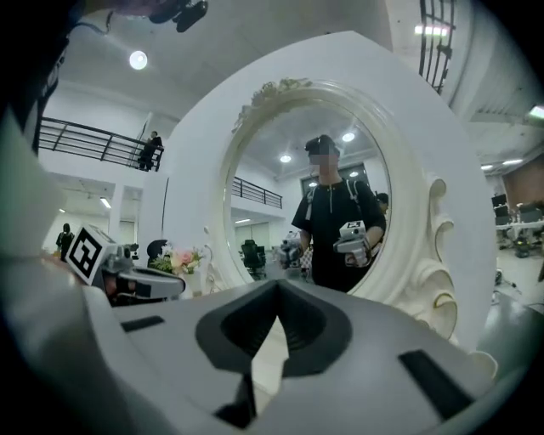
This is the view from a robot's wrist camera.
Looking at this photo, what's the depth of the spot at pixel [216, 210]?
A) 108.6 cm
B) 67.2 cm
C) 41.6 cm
C
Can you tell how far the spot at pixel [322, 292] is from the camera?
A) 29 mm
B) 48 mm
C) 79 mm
C
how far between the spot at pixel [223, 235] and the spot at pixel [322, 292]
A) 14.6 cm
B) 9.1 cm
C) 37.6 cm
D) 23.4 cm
C
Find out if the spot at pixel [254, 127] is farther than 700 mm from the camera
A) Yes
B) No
B
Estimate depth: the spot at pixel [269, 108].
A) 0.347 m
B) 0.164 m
A
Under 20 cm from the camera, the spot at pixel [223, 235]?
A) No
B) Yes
A
